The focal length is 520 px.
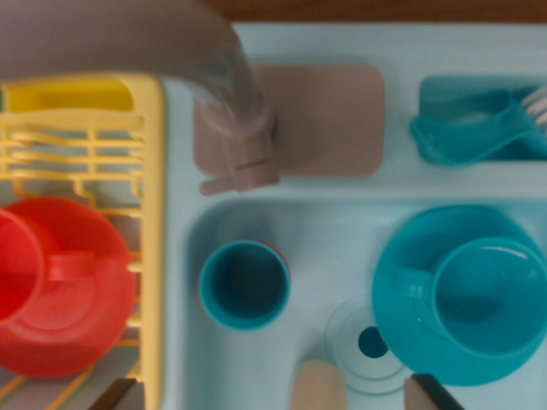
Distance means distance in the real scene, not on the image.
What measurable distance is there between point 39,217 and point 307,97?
16.4 cm

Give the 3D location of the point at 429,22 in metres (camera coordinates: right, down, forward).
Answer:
(0.099, -0.122, 0.342)

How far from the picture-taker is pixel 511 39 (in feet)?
0.79

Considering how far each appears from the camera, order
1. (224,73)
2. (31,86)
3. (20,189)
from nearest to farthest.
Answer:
1. (224,73)
2. (31,86)
3. (20,189)

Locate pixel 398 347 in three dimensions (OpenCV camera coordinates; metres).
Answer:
(0.068, 0.077, 0.295)

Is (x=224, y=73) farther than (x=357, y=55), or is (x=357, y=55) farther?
(x=357, y=55)

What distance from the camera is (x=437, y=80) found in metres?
0.25

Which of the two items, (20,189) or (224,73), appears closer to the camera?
(224,73)

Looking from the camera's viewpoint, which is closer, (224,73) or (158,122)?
(224,73)

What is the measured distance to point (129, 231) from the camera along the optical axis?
0.30 meters

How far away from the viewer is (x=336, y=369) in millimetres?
288

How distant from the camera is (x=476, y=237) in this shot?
0.951ft

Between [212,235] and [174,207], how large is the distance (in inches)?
1.62

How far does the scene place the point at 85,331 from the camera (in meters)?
0.29

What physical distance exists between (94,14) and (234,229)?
21.6cm

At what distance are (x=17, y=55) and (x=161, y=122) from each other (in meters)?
0.15

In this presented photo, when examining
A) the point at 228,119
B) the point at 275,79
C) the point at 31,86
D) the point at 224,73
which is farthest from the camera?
the point at 31,86

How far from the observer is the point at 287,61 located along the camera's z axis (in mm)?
240

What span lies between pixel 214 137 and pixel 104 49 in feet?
0.44

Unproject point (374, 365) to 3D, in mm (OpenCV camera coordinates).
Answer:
(57, 90, 306)

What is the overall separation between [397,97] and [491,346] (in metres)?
0.13

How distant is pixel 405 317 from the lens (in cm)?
29.5

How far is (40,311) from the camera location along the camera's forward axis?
11.54 inches
